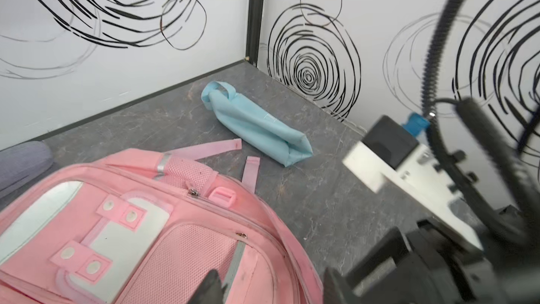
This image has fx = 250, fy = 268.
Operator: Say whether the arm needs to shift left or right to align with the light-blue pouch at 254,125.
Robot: Left
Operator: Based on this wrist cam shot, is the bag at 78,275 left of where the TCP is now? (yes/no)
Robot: Yes
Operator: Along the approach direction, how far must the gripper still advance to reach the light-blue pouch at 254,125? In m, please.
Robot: Roughly 0.395 m
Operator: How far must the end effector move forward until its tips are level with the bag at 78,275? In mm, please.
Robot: Roughly 116 mm
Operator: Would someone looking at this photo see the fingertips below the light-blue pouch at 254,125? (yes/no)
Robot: Yes
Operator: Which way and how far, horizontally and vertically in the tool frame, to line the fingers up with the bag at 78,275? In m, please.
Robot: 0.201 m to the left, 0.153 m down
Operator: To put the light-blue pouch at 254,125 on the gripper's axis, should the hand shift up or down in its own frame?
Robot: Down
